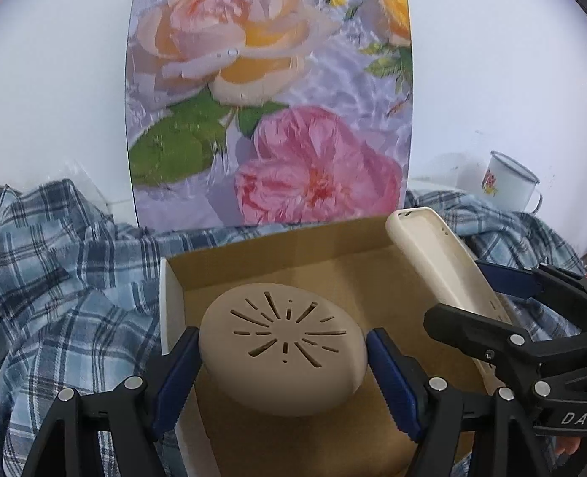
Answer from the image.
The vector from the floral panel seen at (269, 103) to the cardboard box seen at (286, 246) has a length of 13.6 cm.
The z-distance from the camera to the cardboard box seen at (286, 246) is 19.8 cm.
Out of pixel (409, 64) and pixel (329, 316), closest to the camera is pixel (329, 316).
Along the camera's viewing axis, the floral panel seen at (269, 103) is 22.0 cm out.
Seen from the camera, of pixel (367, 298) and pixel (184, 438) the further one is pixel (367, 298).
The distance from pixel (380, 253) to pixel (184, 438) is 21.9 cm.
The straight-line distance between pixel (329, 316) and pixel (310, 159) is 17.0 cm.
